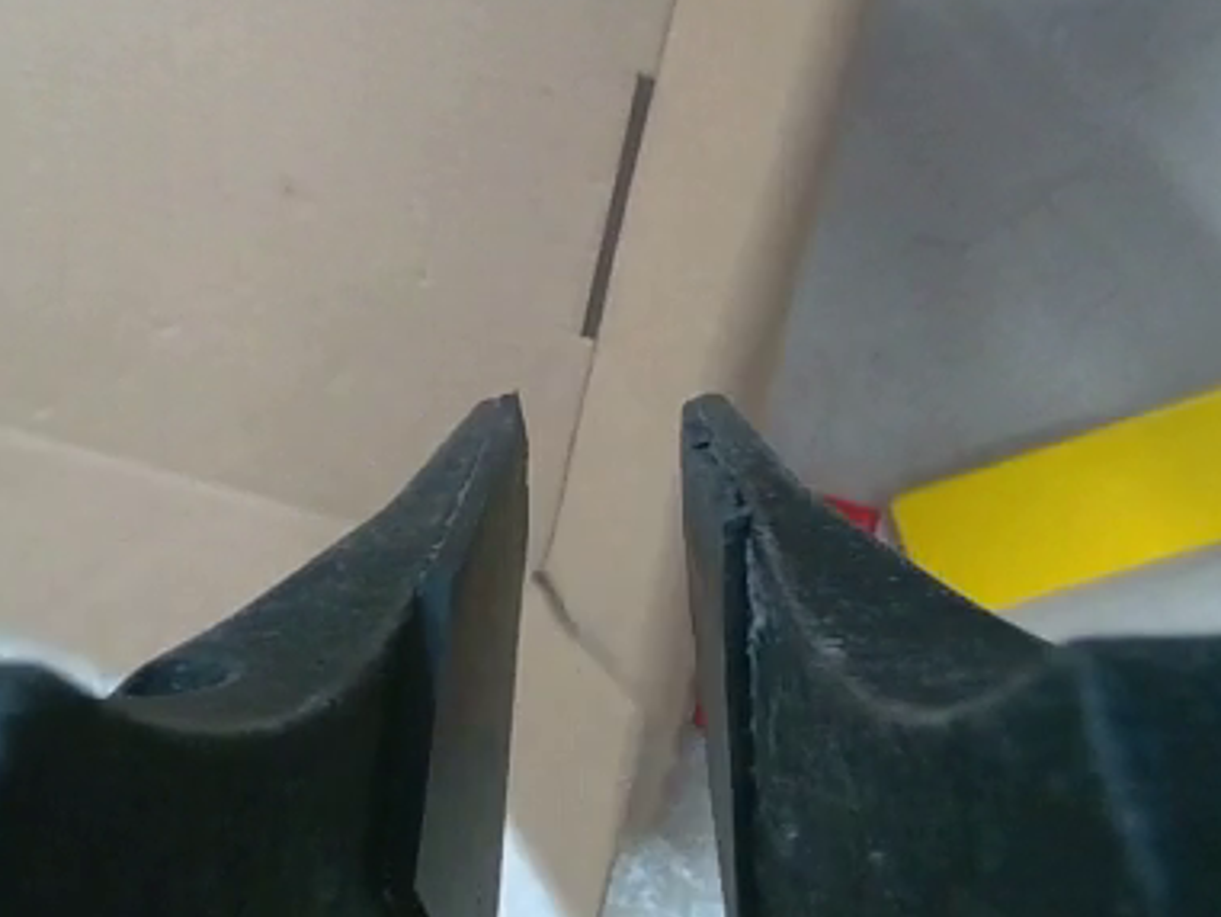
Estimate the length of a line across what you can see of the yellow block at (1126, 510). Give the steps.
Physical span ≈ 2.8 cm
Edges: (1101, 431), (1144, 562)
Span in pixels = sqrt((1144 - 1101)^2 + (562 - 431)^2) = 138 px
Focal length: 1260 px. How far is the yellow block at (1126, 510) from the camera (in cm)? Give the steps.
Distance = focal length * physical span / span in pixels = 1260 * 2.8 / 138 = 25.6 cm
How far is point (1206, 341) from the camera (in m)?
0.268
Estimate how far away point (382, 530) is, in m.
0.101
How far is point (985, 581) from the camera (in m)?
0.266
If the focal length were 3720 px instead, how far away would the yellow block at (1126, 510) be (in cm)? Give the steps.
Distance = focal length * physical span / span in pixels = 3720 * 2.8 / 138 = 75.5 cm
